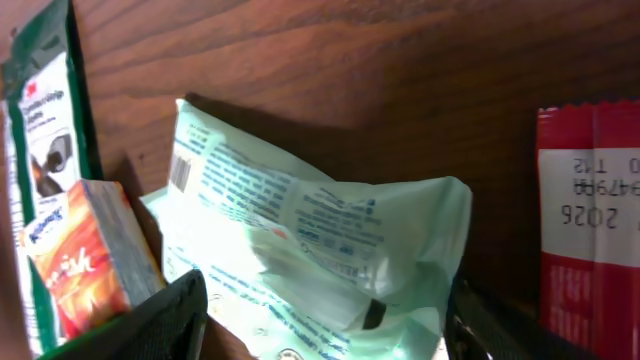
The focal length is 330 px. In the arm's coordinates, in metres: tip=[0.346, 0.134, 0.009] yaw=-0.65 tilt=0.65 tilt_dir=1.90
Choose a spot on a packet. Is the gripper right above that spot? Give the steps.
Packet: pixel (301, 230)
Where the gripper would land: (328, 289)
Offset right in the image: about -0.011 m
Offset up in the image: about 0.017 m
Image right, in the arm's axes = (cos(yaw), sin(yaw)) = (cos(-0.65), sin(-0.65)) = (0.796, -0.605)
Image up, in the arm's axes = (-sin(yaw), cos(yaw)) = (0.605, 0.796)
Move = offset right * image right + offset up * image up = -0.011 * (0.796, -0.605) + 0.017 * (0.605, 0.796) = (0.002, 0.020) m
Target = tip + move = (0.346, 0.134) + (0.002, 0.020) = (0.348, 0.154) m
Distance to move = sqrt(0.002^2 + 0.020^2) = 0.02010 m
Lined up (within 0.02 m)? 0.02010 >= 0.02, so no
